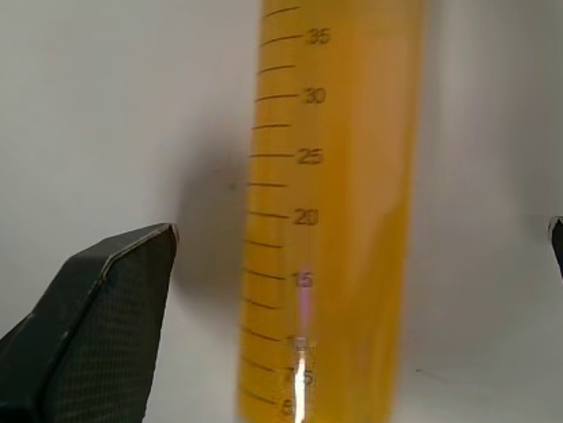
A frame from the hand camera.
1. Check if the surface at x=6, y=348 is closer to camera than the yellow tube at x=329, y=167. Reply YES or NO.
YES.
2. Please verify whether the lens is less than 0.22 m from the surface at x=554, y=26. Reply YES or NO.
YES.
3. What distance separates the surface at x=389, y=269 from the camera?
0.095 m.
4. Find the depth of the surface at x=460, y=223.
0.104 m.
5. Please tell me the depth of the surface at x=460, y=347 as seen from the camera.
0.103 m.
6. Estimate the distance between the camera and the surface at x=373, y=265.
0.091 m.
